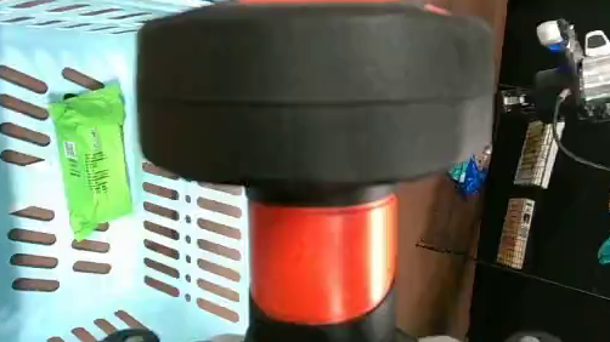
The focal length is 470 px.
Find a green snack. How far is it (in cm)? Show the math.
Position in the image: (89, 120)
Endpoints: (84, 93), (106, 221)
Size in the image = sqrt((106 - 84)**2 + (221 - 93)**2) = 130 px
Actual size ~ 11.4 cm
Depth = focal length * actual size / size in the image = 470 * 11.4 / 130 = 41.2 cm
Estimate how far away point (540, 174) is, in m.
1.069
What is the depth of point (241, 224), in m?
0.398
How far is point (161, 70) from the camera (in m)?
0.080
